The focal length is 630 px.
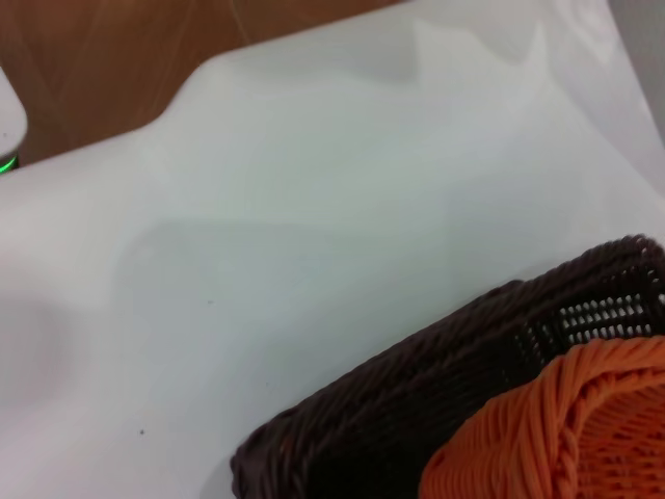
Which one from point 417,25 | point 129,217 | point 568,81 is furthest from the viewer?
point 568,81

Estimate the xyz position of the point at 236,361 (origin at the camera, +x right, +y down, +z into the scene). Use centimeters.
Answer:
(-5.4, 5.7, 32.8)

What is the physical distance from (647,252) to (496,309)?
0.128m

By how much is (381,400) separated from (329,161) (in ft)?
0.543

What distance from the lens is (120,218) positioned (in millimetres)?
306

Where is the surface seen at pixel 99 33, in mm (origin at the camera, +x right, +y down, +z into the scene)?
(-399, -360, 1054)

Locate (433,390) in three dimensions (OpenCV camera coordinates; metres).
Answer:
(0.058, 0.086, 0.387)

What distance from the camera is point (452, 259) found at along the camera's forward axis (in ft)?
1.369

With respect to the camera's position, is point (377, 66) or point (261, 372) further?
point (377, 66)

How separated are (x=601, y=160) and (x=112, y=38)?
0.852 m

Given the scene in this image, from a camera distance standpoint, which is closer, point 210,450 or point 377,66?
point 210,450

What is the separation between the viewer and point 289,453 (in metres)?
0.234

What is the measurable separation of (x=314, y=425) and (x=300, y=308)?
11.6 cm

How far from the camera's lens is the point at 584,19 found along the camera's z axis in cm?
53.5

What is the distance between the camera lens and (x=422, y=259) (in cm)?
40.4

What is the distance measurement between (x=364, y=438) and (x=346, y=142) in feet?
0.572

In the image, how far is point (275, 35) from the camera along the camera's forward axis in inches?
48.20

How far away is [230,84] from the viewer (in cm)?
34.7

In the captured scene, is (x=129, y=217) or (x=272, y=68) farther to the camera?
(x=272, y=68)

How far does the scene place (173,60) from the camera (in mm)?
1106

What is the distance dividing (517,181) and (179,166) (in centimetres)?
25.3

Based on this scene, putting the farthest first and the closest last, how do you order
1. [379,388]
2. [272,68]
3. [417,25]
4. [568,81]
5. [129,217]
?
[568,81] → [417,25] → [272,68] → [129,217] → [379,388]

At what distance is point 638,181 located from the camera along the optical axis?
1.785 ft
